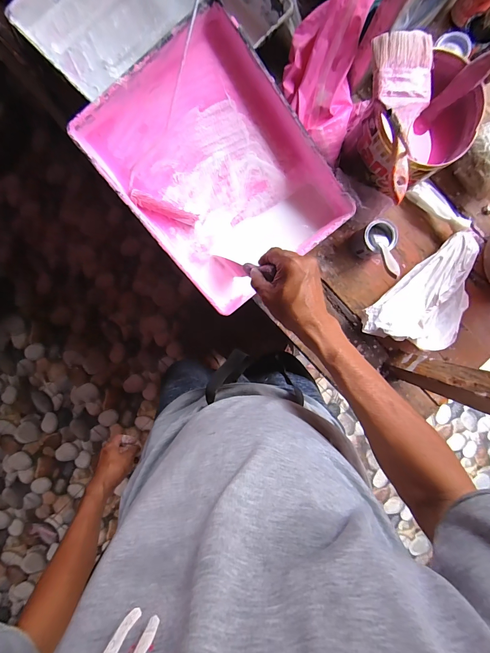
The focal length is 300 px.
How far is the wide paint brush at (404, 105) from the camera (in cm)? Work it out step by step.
Edges: (401, 30), (401, 201)
Physical size across the view ≈ 22.0 cm
Size in the image = 201 - 30 = 171 px
Depth = focal length × physical size / size in the image = 300 × 22.0 / 171 = 38.6 cm
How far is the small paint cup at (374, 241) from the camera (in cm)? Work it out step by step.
Edges: (351, 245), (397, 232)
Physical size across the view ≈ 8.5 cm
Size in the image = √((397 - 351)² + (245 - 232)²) = 48 px
Depth = focal length × physical size / size in the image = 300 × 8.5 / 48 = 53.1 cm
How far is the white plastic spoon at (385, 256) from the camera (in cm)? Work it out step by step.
Edges: (378, 235), (397, 278)
Physical size across the view ≈ 7.7 cm
Size in the image = √((397 - 378)² + (278 - 235)²) = 47 px
Depth = focal length × physical size / size in the image = 300 × 7.7 / 47 = 49.1 cm
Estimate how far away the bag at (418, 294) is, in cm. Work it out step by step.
Edges: (363, 332), (475, 235)
Physical size across the view ≈ 27.1 cm
Size in the image = √((475 - 363)² + (332 - 235)²) = 148 px
Depth = focal length × physical size / size in the image = 300 × 27.1 / 148 = 54.9 cm
